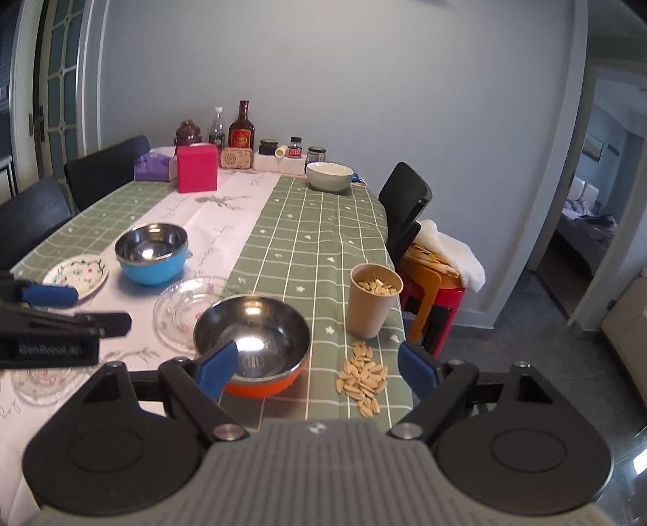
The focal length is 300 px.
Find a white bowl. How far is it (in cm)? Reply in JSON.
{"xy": [324, 176], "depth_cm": 85.9}
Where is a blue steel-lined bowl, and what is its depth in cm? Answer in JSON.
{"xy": [149, 243], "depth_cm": 46.9}
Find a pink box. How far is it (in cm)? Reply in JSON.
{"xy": [196, 161], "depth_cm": 76.2}
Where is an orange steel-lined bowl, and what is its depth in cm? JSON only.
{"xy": [270, 335], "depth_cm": 35.6}
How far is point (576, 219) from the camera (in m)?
2.69
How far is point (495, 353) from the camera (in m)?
1.44
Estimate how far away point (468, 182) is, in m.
1.10
